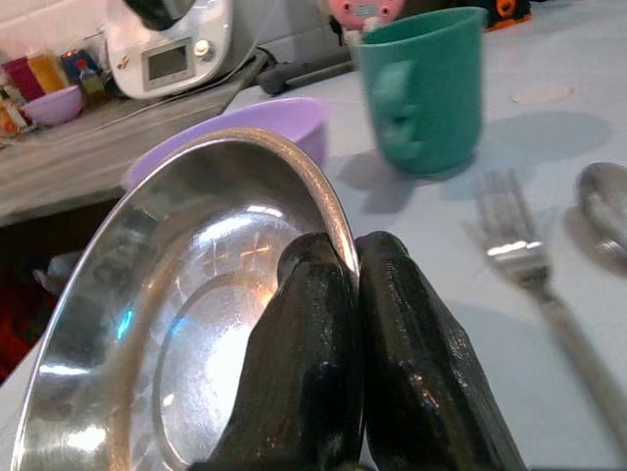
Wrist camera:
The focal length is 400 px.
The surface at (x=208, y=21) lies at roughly 30 in from the camera.
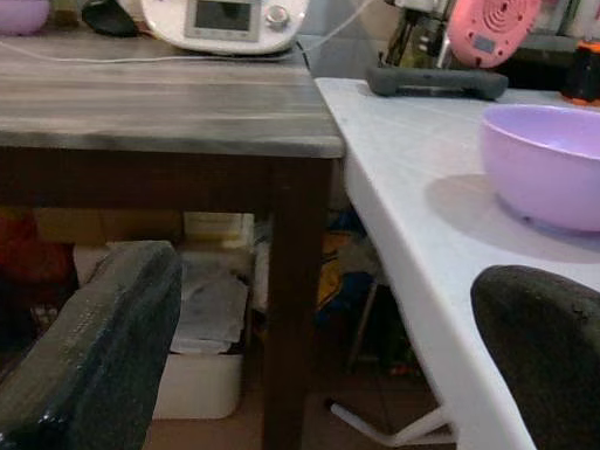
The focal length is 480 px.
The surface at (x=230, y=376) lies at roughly 36 in from the camera.
